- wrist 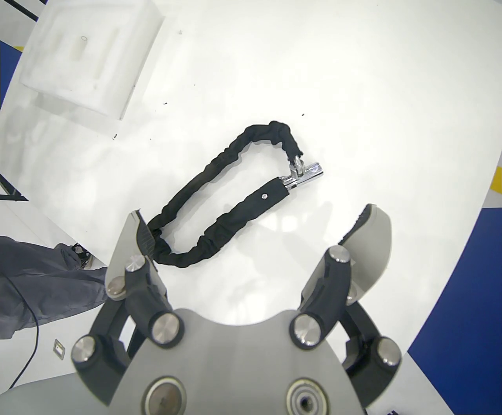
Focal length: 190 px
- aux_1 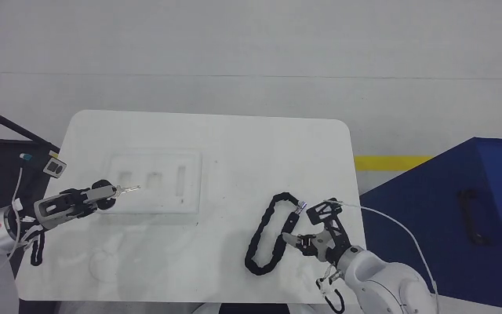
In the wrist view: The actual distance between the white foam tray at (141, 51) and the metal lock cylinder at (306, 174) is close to 34 cm.
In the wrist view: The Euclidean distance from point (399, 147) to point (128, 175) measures 40 cm.
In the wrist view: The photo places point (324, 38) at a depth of 25 cm.
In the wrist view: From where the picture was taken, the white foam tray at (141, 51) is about 31 cm away.
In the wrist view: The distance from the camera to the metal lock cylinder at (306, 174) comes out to 23 cm.
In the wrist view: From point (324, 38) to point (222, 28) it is 16 cm.
